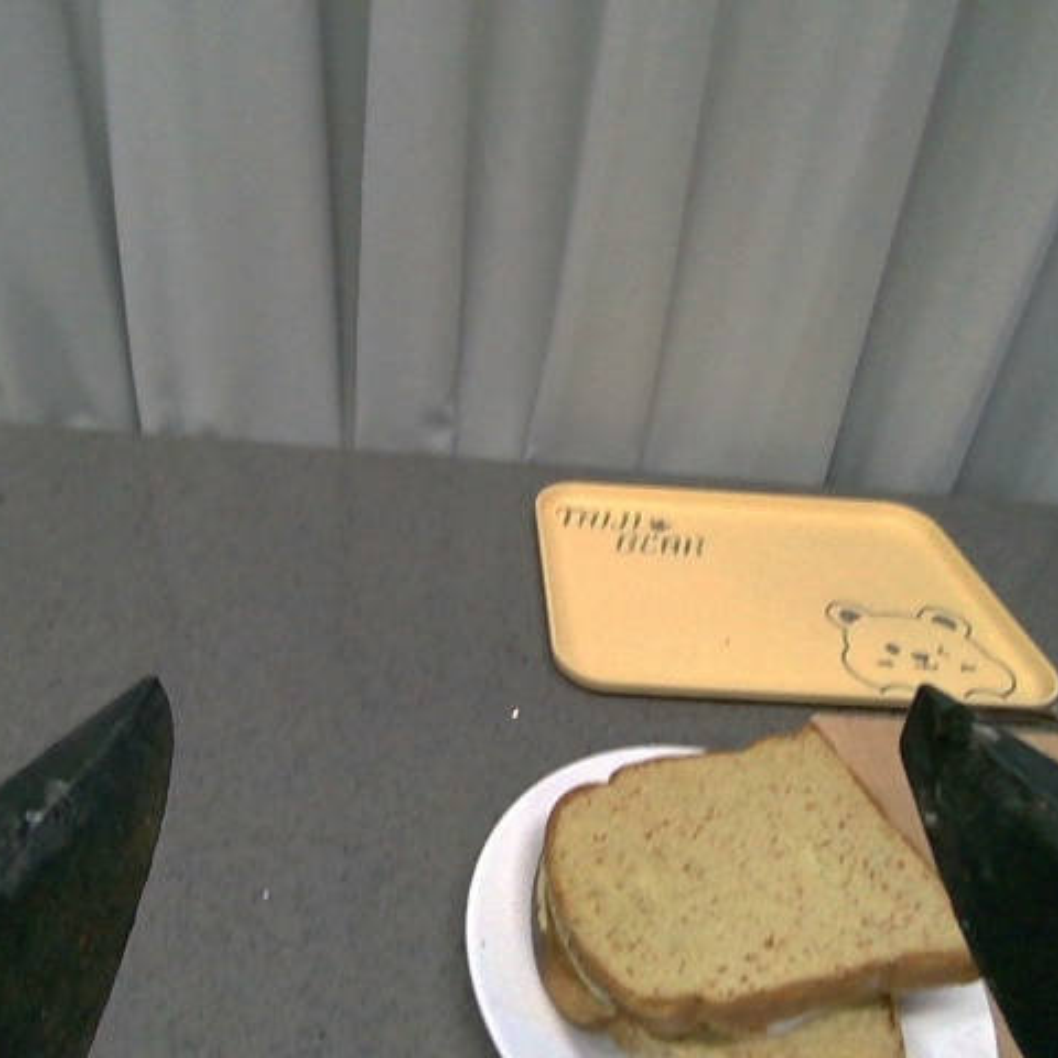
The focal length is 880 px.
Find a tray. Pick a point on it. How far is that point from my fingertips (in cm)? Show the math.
Where the fingertips would meet: pixel (538, 701), depth ≈ 10.2 cm
Tray: pixel (697, 594), depth ≈ 60.3 cm
Forward = object depth - fingertip depth = 60.3 - 10.2 = 50.1 cm
Right of the fingertips ≈ 16.0 cm
Down from the fingertips ≈ 1.7 cm
Distance = √(forward² + right² + down²) = √(50.1² + 16.0² + 1.7²) = 52.6 cm
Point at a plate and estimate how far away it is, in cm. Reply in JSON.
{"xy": [516, 1026], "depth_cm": 31.7}
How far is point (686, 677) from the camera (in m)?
0.528
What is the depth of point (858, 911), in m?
0.316
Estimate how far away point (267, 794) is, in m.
0.436
